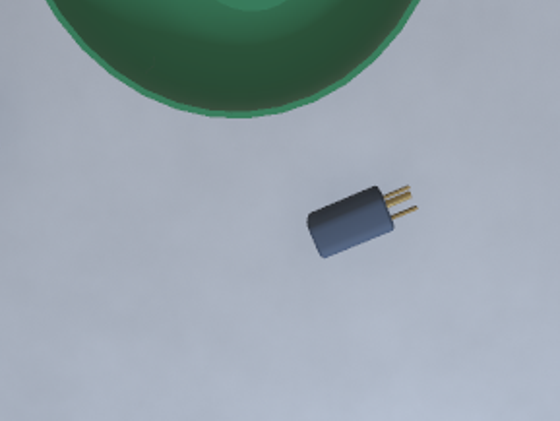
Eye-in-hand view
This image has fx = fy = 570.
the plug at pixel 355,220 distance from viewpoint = 13 inches.
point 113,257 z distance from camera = 15 inches.
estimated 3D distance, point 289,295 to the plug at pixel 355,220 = 3 inches.
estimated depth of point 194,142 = 14 inches.
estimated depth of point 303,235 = 14 inches.
